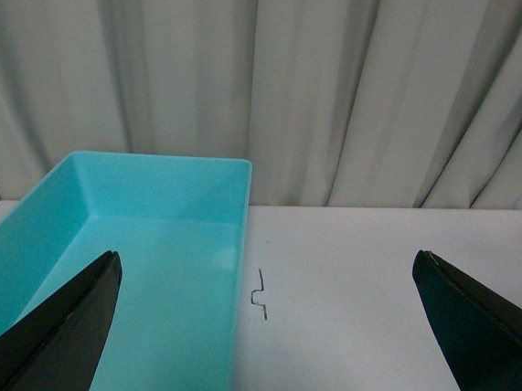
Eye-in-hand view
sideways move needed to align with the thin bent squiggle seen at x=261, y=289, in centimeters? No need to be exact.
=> 3 right
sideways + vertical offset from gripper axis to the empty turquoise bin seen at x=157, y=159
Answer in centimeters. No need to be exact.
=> 10 left, 14 down
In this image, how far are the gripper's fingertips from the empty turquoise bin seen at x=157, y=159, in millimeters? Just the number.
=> 381
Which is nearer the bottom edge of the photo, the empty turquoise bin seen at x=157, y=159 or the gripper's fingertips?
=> the gripper's fingertips
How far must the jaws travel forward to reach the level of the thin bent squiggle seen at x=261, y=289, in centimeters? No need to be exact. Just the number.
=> 22
